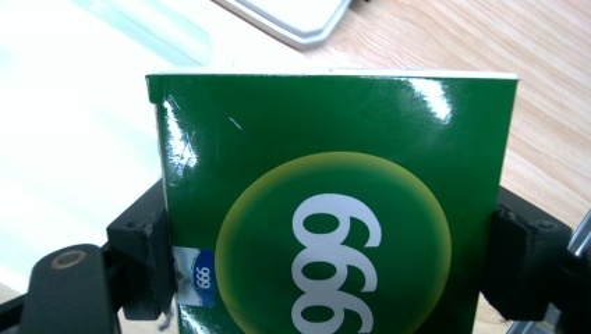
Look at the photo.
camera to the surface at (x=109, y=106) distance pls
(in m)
0.272 meters
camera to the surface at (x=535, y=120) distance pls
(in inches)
11.3 inches
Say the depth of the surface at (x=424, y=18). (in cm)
27.5 centimeters
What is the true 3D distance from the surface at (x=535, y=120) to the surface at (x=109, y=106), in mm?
398 millimeters
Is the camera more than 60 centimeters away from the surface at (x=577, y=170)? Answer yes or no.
no
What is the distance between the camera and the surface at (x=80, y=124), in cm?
27.3 centimeters
